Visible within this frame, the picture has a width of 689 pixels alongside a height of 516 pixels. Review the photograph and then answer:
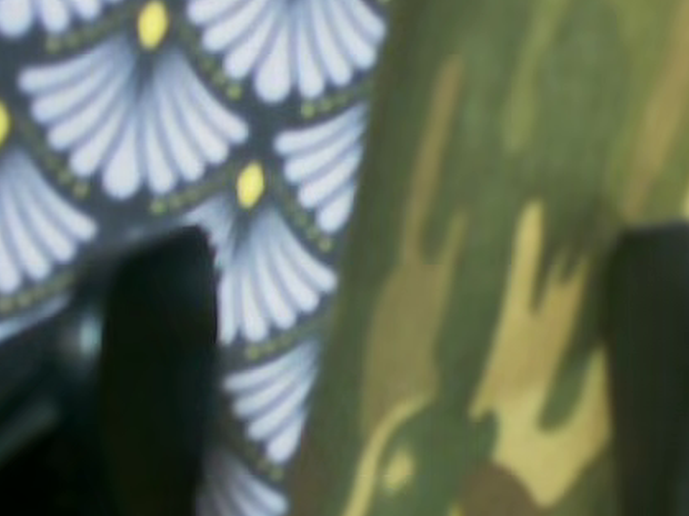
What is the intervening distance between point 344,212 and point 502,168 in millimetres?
37

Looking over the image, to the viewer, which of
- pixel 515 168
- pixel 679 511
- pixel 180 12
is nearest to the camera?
pixel 679 511

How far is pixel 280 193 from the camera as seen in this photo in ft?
0.476

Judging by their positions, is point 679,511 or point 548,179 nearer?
point 679,511

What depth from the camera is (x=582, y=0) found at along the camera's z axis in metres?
0.112

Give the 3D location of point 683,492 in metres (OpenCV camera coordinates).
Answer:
(0.033, 0.023, 0.082)

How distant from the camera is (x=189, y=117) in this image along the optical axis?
143 millimetres

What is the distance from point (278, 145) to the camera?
0.144 meters

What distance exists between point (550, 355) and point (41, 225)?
0.262 ft

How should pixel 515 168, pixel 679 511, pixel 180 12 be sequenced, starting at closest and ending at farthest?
pixel 679 511 → pixel 515 168 → pixel 180 12

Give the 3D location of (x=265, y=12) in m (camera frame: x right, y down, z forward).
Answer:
(-0.011, -0.037, 0.142)

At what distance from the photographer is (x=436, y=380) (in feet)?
0.394

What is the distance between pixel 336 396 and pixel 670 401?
5.4 centimetres

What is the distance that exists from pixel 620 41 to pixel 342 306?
0.170 ft

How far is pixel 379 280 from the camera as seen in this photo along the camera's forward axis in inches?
4.85

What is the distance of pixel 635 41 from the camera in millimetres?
113

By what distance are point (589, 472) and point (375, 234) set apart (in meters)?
0.046

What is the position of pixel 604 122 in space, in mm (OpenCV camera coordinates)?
(34, -17, 115)

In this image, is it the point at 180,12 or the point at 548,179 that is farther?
the point at 180,12

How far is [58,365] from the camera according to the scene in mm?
87

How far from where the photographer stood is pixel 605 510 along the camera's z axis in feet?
0.411

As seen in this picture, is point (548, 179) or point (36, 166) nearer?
point (548, 179)

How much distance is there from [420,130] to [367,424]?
0.133ft
